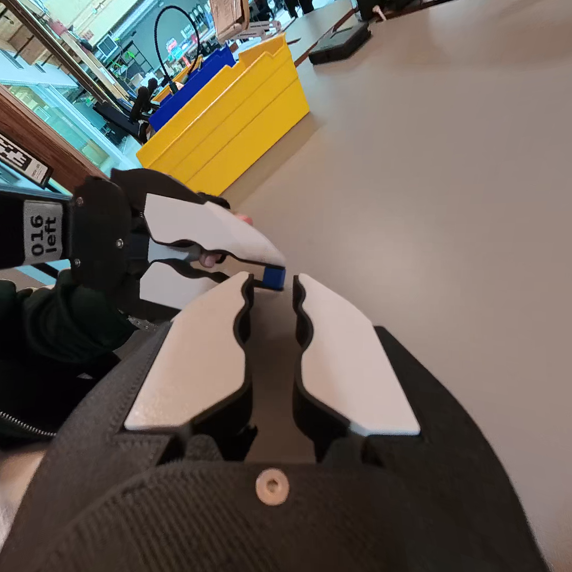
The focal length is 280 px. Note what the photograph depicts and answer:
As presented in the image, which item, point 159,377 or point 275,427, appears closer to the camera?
point 159,377

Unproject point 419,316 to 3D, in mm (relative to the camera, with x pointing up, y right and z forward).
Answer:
(-19, 80, 174)

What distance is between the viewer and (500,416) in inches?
5.05

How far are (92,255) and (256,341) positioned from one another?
13.3 centimetres

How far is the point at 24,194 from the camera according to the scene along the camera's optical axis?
0.492 ft

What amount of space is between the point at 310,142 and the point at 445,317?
32.0 centimetres

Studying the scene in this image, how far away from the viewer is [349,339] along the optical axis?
0.296ft

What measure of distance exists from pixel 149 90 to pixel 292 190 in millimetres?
1009

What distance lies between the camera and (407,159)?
265mm

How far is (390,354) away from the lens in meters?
0.085

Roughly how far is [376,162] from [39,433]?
40.7 cm

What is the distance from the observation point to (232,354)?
82mm

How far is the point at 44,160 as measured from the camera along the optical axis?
1440mm

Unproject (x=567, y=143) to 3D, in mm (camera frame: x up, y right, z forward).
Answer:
(90, 179, 190)

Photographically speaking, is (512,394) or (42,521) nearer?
(42,521)

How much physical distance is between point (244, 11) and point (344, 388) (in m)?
1.228

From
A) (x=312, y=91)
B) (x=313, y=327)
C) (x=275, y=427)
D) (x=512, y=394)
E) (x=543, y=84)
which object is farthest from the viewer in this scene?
(x=312, y=91)

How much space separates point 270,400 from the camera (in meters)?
0.194

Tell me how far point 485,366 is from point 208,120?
16.61 inches

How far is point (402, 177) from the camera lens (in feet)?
0.835

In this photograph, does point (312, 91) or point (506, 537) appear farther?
point (312, 91)

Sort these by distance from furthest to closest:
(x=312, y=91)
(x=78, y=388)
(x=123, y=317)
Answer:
(x=312, y=91), (x=78, y=388), (x=123, y=317)

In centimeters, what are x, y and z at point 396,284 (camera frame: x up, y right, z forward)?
(0.0, 7.5, 19.5)
